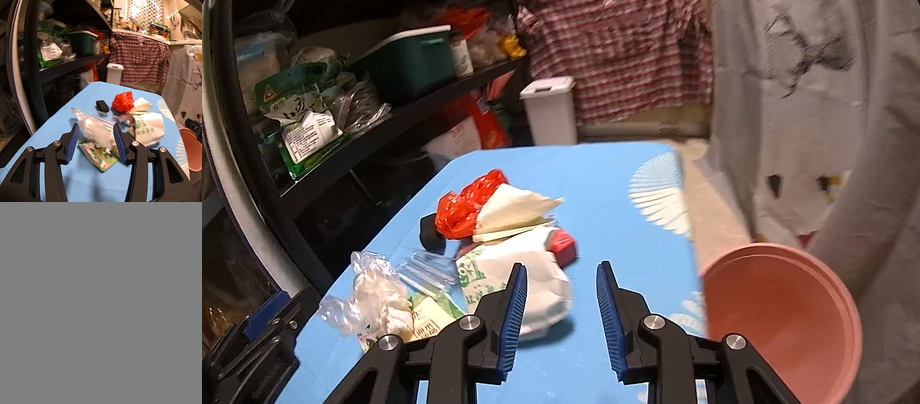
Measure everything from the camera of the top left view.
### Estimate the distance that separates the white lidded bin near x=114, y=73 and the green wrapper near x=101, y=157.
A. 1485 mm
B. 986 mm
B

### Which one is more distant from the lens: the red plastic bag near x=122, y=101 or the green wrapper near x=101, y=157?
A. the green wrapper
B. the red plastic bag
B

### What's the z-distance of the cream folded paper near x=141, y=103 from the camera?
A. 190 mm
B. 289 mm
B

### From where this photo was taken, how far away is the blue table near x=90, y=183?
A. 288 mm
B. 137 mm
B

### Depth difference? point x=139, y=31 vs. point x=152, y=45.
A. 698 mm
B. 326 mm
B

### Tell me the distance from the viewpoint to the white lidded bin near x=114, y=73.
A. 1052 mm
B. 506 mm
A

### Guess how far point x=149, y=137 is from the lens.
A. 53 mm
B. 107 mm
C. 26 mm
D. 216 mm
D

